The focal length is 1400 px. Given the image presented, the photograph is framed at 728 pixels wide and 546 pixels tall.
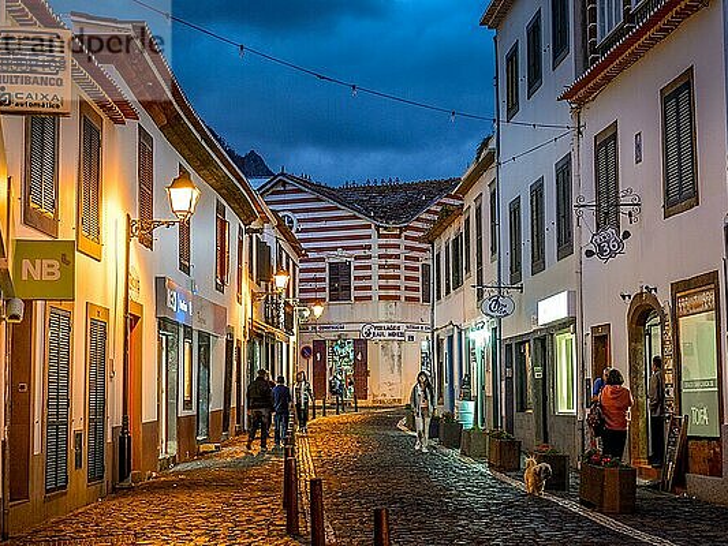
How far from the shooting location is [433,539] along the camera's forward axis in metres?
13.5

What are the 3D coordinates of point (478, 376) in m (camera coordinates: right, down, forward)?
(3.07, 2.76, 37.51)

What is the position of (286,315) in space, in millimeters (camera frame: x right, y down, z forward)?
(-2869, 1586, 51713)

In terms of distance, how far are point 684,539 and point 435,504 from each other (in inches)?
174

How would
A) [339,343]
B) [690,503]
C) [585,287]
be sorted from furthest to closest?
[339,343], [585,287], [690,503]

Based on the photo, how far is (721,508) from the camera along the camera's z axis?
16.4 m

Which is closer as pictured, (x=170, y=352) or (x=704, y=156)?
(x=704, y=156)

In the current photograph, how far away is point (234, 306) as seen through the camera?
35528 mm

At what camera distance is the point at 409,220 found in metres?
64.3

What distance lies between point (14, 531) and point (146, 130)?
9.61 metres

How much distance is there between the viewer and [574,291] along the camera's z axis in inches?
960

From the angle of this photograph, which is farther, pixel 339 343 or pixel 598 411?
pixel 339 343

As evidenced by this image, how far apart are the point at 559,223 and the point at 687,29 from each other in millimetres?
7765

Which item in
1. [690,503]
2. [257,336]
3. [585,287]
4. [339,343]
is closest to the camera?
[690,503]

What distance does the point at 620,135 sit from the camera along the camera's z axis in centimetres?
2139

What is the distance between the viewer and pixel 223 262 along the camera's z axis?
33341mm

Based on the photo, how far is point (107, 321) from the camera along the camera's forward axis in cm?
1906

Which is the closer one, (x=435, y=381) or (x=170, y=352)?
(x=170, y=352)

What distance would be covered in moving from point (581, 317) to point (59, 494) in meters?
10.8

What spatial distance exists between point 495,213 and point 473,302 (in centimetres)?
513

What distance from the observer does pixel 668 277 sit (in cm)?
1920

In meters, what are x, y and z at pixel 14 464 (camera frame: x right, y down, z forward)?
(-3.76, 2.07, 15.13)

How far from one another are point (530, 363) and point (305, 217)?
36867mm
